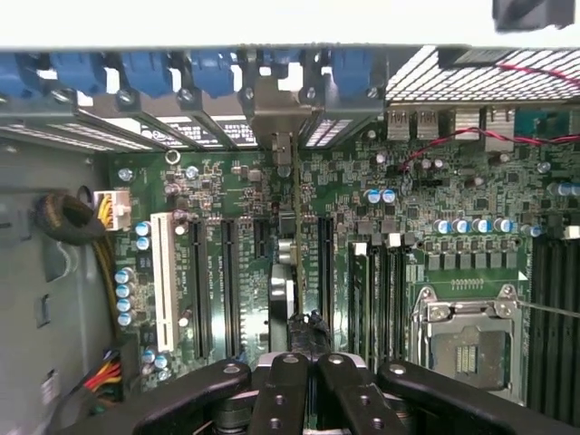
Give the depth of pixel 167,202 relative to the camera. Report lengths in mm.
Around 226 mm.
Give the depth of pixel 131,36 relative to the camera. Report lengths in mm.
Around 74 mm.
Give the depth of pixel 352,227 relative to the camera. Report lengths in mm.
Around 231 mm.
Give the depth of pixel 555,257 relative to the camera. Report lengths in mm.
Around 234 mm.
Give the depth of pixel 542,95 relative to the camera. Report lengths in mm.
Around 186 mm.
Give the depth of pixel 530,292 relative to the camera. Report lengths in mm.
Around 239 mm.
